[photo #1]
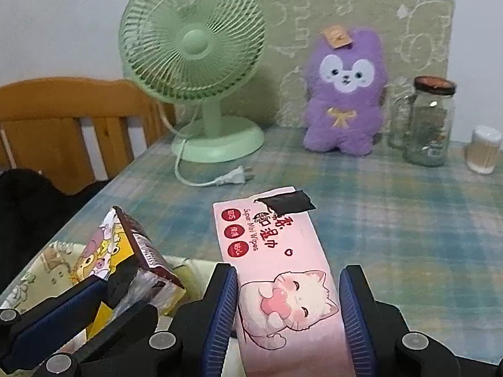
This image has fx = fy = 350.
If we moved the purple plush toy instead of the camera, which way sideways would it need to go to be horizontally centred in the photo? left
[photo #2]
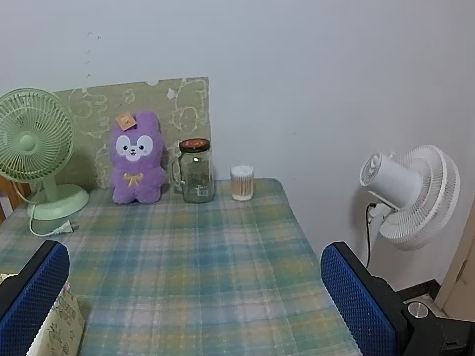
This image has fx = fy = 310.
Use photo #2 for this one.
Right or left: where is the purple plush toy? left
